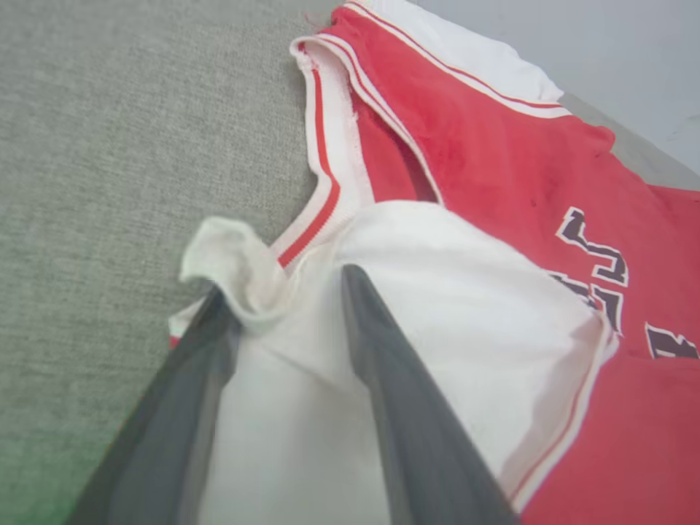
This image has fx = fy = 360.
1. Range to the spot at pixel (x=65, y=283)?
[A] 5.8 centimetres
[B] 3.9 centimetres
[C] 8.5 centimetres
C
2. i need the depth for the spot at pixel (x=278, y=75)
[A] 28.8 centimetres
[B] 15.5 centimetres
B
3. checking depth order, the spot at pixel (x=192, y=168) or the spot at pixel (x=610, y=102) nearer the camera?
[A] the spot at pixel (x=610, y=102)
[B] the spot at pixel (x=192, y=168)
B
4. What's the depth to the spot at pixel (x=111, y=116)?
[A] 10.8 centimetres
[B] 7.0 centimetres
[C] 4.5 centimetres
A
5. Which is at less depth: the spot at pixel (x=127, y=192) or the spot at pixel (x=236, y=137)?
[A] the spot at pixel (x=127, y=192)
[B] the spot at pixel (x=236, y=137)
A
